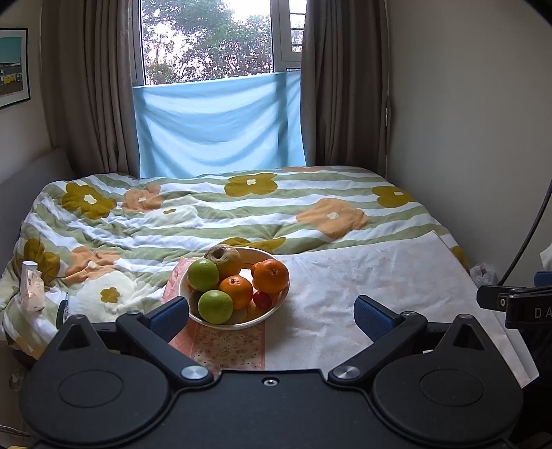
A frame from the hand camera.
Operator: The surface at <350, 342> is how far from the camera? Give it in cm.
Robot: 37.2
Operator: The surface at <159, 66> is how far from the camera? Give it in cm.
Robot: 128.0
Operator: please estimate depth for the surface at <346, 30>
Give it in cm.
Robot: 111.6
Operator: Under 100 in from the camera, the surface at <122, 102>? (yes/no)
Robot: yes
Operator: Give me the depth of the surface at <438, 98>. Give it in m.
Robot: 0.913
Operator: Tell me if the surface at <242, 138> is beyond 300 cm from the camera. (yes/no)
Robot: no
